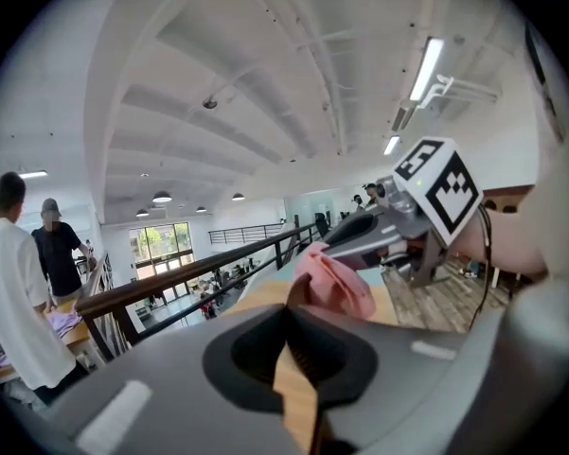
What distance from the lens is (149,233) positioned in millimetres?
5393

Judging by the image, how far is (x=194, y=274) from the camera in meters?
0.701

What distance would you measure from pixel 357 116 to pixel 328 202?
3.640 metres

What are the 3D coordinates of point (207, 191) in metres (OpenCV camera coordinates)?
(-4.268, -2.043, 7.307)

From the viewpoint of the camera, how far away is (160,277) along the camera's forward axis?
53.2cm

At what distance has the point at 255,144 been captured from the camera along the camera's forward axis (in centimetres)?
458.3

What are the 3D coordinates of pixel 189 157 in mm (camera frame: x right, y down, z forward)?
(-3097, -2341, 3943)

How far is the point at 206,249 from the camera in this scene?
24.976 feet

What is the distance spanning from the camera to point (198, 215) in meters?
7.264

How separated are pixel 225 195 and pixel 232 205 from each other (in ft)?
2.313

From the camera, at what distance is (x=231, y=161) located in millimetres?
5465

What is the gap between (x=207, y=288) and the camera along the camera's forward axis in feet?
22.812

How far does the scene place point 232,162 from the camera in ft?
18.122

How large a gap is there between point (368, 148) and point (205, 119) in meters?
5.693

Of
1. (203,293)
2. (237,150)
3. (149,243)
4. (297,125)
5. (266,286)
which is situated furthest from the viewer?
(203,293)

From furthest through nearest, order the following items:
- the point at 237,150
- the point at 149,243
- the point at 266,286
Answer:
the point at 149,243 → the point at 237,150 → the point at 266,286

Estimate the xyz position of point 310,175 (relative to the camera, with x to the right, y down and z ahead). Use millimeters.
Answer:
(1099, -2249, 5929)

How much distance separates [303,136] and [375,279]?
190.41 inches

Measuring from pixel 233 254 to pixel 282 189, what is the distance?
5724 millimetres

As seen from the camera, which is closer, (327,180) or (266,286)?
(266,286)

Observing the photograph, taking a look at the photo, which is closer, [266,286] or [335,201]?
[266,286]

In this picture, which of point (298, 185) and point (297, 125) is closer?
point (297, 125)

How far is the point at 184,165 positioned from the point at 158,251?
4648 millimetres
